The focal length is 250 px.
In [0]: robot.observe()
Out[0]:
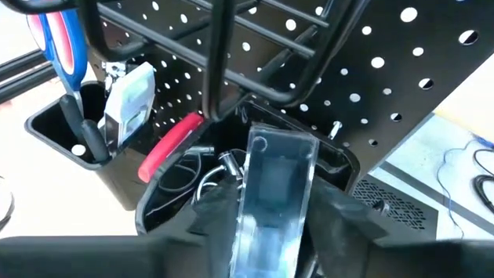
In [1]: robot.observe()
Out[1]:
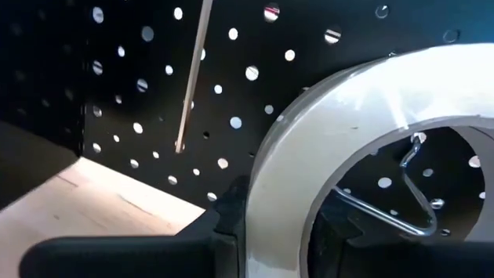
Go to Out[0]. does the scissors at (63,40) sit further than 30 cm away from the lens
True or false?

false

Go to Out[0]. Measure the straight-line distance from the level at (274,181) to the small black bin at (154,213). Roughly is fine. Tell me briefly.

8 cm

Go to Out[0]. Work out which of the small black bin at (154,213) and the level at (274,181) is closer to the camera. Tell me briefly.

Should be the level.

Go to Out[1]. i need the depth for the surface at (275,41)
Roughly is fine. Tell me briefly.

10 cm, roughly.

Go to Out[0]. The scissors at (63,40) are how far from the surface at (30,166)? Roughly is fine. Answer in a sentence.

They're about 29 cm apart.

